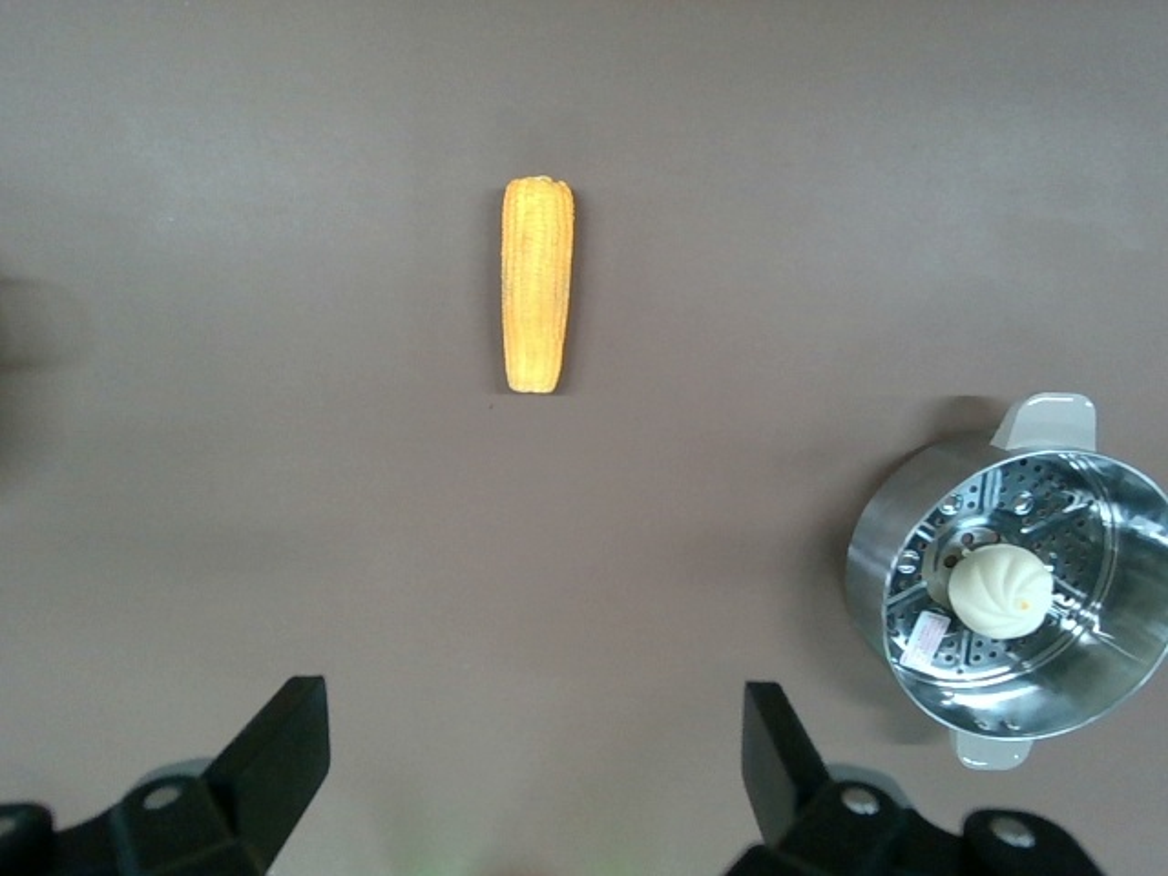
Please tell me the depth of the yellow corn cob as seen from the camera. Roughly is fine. 49 cm
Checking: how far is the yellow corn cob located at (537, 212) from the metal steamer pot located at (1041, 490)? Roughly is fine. 47 cm
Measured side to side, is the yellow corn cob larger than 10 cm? No
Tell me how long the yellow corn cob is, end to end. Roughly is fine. 15 cm
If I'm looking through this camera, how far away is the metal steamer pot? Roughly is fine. 59 cm
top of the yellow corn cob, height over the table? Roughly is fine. 5 cm
